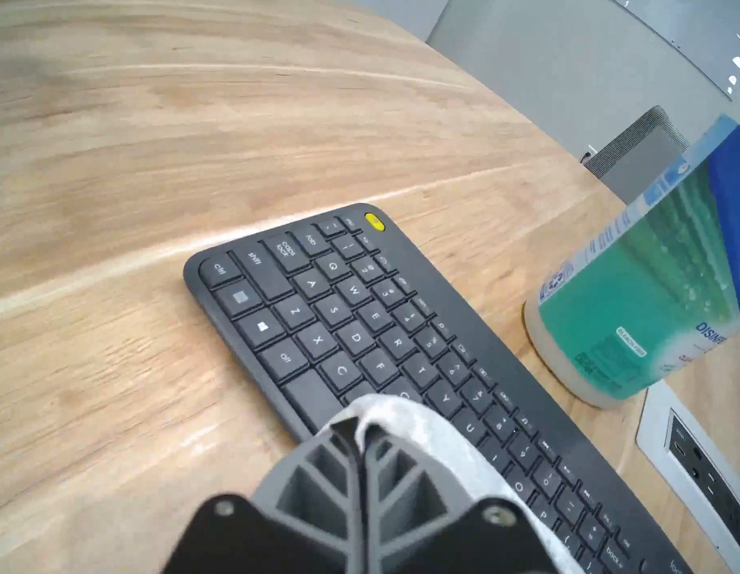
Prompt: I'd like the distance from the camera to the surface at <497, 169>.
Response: 48.3 centimeters

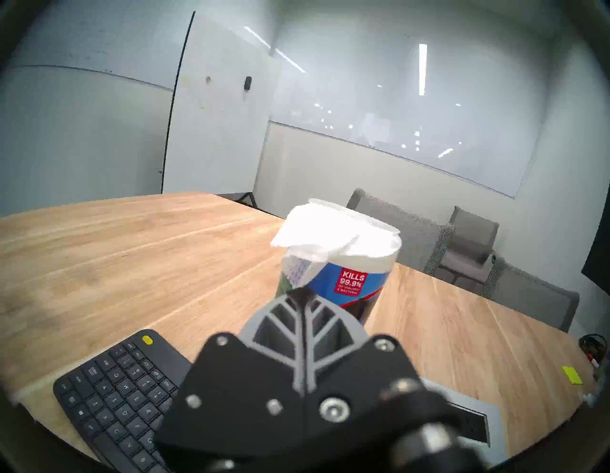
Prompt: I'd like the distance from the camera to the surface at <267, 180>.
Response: 286.3 centimeters

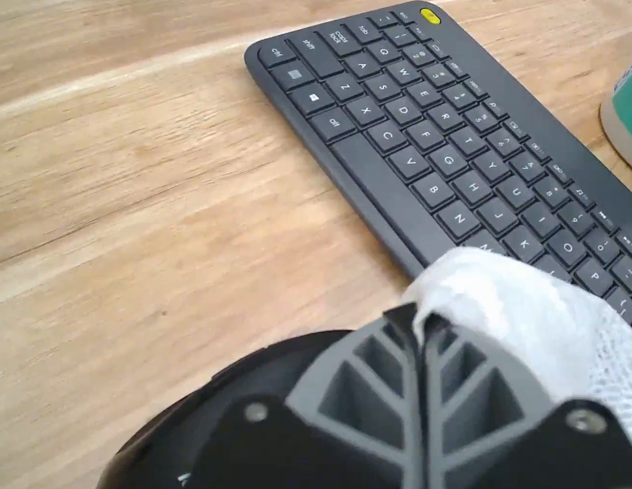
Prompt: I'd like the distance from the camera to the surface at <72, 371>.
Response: 16.4 centimeters

